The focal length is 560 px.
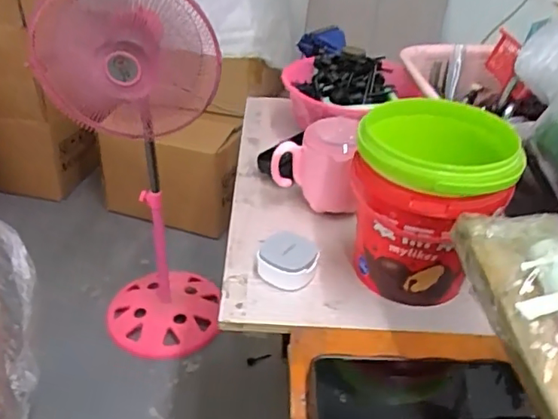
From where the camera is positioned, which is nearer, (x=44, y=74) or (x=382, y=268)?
(x=382, y=268)

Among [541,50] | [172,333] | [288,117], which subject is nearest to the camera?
[541,50]

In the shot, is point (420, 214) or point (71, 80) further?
point (71, 80)

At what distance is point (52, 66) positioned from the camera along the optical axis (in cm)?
103.8

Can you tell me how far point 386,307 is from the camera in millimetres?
521

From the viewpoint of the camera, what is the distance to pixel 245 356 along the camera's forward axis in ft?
4.51

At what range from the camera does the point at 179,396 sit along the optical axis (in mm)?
1283

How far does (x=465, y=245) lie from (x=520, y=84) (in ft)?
1.37

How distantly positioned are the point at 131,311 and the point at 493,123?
1136 mm

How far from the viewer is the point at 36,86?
1.67 metres

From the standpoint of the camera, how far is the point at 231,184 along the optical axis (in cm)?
163.7

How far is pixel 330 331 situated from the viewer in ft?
1.62

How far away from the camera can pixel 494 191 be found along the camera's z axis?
0.44m

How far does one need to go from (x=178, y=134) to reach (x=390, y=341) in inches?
48.70

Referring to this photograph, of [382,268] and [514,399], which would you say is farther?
[514,399]

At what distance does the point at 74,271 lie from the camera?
61.69 inches

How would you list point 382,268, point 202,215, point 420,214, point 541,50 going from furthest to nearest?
1. point 202,215
2. point 541,50
3. point 382,268
4. point 420,214

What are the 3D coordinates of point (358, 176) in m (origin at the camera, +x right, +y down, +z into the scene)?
(0.069, -0.029, 0.492)

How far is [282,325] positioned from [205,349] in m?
0.95

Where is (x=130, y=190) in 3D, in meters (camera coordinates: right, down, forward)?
(-0.465, -0.060, 1.743)

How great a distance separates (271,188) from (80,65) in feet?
1.78

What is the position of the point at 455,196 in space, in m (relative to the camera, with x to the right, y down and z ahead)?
(0.137, -0.010, 0.440)

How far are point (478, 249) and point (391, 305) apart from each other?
0.17m
